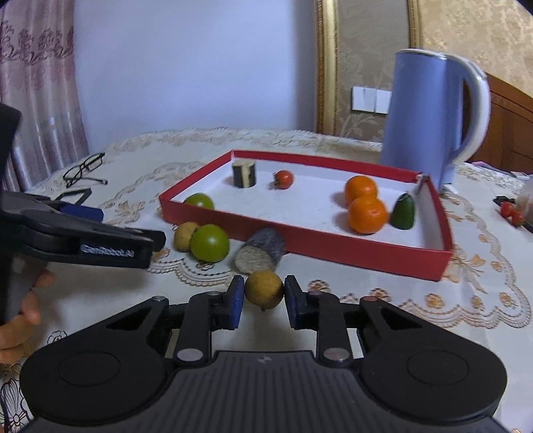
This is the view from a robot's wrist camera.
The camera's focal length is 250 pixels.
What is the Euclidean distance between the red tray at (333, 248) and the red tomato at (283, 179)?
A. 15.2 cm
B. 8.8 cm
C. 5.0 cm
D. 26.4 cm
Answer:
A.
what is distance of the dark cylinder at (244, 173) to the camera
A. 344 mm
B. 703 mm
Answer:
A.
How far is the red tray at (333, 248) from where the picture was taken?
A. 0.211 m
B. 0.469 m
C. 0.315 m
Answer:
A.
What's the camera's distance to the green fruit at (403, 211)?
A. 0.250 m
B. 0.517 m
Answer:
A.
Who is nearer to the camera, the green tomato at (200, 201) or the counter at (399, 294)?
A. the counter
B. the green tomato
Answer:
A.
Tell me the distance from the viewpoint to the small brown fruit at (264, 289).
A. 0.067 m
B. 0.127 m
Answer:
B.
